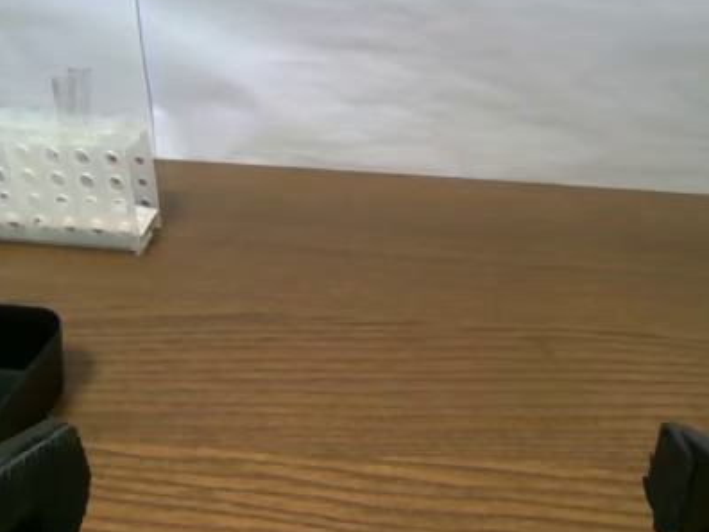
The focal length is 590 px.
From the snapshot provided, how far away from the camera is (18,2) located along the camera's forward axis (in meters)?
0.560

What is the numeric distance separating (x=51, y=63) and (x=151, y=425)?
437 millimetres

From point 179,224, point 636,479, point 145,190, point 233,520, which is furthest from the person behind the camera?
point 179,224

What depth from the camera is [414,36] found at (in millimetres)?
566

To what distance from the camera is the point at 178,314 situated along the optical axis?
1.339 feet

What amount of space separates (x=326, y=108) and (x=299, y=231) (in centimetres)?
15.8

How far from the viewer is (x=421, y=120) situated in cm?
60.9

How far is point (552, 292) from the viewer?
1.503 ft

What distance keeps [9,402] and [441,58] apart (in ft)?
1.549

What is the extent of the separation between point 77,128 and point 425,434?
0.339 meters

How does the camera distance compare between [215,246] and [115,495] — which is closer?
[115,495]

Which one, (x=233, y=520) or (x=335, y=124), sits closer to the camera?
(x=233, y=520)

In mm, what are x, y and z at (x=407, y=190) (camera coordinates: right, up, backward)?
(55, 77, -606)

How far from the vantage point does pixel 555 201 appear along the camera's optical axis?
607 millimetres

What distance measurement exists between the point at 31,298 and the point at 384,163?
36.5 cm

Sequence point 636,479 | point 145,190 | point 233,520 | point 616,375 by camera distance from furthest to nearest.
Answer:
1. point 145,190
2. point 616,375
3. point 636,479
4. point 233,520

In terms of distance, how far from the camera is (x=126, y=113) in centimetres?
61.4

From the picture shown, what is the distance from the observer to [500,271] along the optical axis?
482 mm

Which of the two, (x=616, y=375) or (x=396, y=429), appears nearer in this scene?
(x=396, y=429)

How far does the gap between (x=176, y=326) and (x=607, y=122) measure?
0.477 meters

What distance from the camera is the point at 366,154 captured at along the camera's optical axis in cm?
63.1

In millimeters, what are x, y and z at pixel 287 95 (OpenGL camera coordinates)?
(-68, 172, -599)

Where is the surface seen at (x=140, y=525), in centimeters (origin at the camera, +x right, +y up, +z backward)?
(-9.9, -12.0, -26.9)
